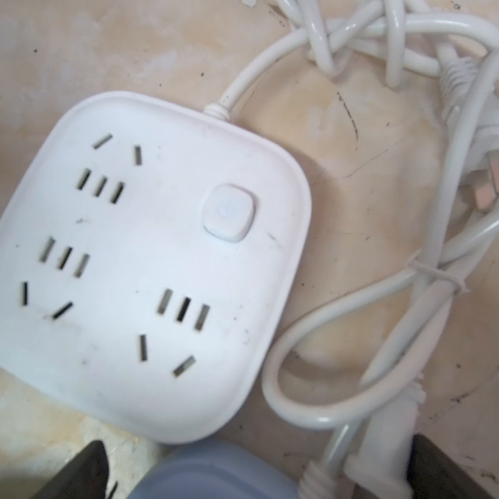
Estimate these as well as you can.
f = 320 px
The breadth of the white square socket at pixel (125, 310) is about 3.8 inches.
As far as I can tell, the white square socket at pixel (125, 310) is 3.8 inches from the camera.
